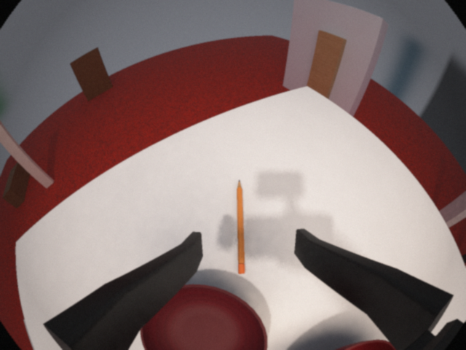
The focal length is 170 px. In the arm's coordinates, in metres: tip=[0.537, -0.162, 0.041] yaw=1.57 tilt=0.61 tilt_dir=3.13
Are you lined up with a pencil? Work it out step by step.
Pencil: at (240, 230)
Where the gripper would land if lowered vertically: (245, 255)
Gap right in the picture ≈ -0.006 m
Gap up in the picture ≈ 0.032 m
Picture right, in the arm's axes = (cos(yaw), sin(yaw)) = (cos(1.57), sin(1.57)) = (0.001, 1.000)
Picture up, in the arm's axes = (-sin(yaw), cos(yaw)) = (-1.000, 0.001)
Move = gap right · picture right + gap up · picture up = -0.006 · (0.001, 1.000) + 0.032 · (-1.000, 0.001) = (-0.032, -0.006) m
Target = tip + move = (0.537, -0.162) + (-0.032, -0.006) = (0.505, -0.168) m
Length of the move = √((-0.032)² + (-0.006)²) = 0.033 m
Lined up (within 0.02 m)? 0.033 ≥ 0.02, so no
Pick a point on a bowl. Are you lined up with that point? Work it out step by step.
Bowl: at (204, 322)
Where the gripper would land if lowered vertically: (245, 255)
Gap right in the picture ≈ -0.047 m
Gap up in the picture ≈ -0.086 m
Picture right, in the arm's axes = (cos(yaw), sin(yaw)) = (cos(1.57), sin(1.57)) = (0.001, 1.000)
Picture up, in the arm's axes = (-sin(yaw), cos(yaw)) = (-1.000, 0.001)
Move = gap right · picture right + gap up · picture up = -0.047 · (0.001, 1.000) + (-0.086) · (-1.000, 0.001) = (0.086, -0.047) m
Target = tip + move = (0.537, -0.162) + (0.086, -0.047) = (0.623, -0.209) m
Length of the move = √(0.086² + (-0.047)²) = 0.098 m
Lined up (within 0.02 m)? 0.098 ≥ 0.02, so no
